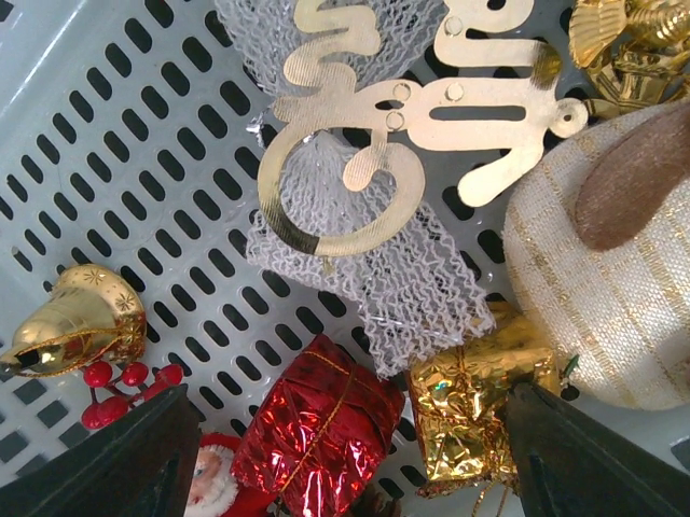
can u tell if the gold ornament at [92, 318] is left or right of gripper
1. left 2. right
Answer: 1
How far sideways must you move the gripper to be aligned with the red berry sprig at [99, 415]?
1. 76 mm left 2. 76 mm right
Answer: 1
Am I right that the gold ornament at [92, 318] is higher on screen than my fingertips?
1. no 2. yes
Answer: 2
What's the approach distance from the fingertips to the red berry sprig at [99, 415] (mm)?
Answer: 20 mm
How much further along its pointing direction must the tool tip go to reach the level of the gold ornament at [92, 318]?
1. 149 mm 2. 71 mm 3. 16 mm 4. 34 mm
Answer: 4
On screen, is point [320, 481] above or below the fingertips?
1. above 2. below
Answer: 2
